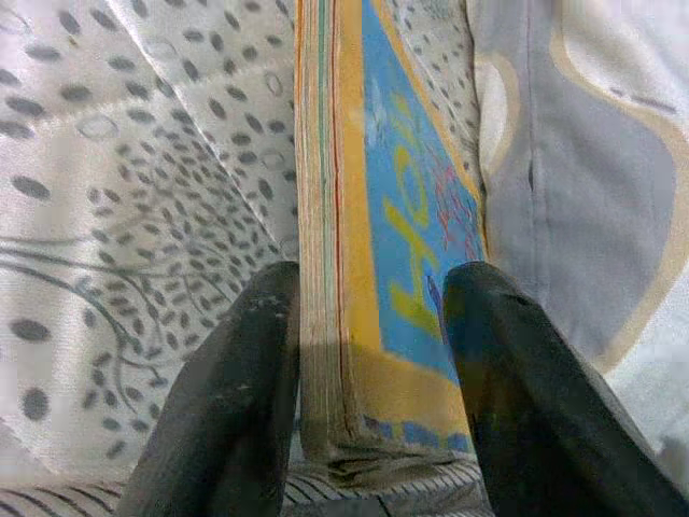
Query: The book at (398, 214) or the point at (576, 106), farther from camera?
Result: point at (576, 106)
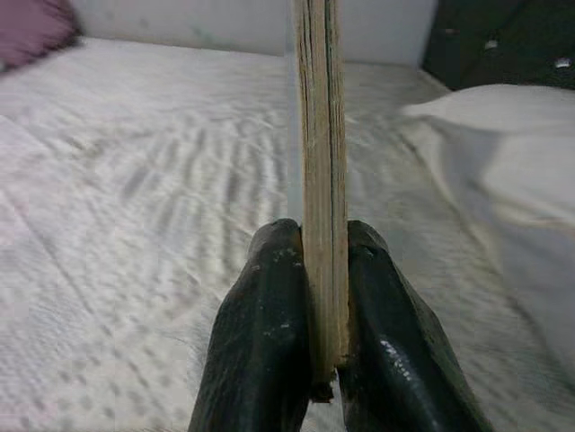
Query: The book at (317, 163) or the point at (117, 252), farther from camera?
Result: point at (117, 252)
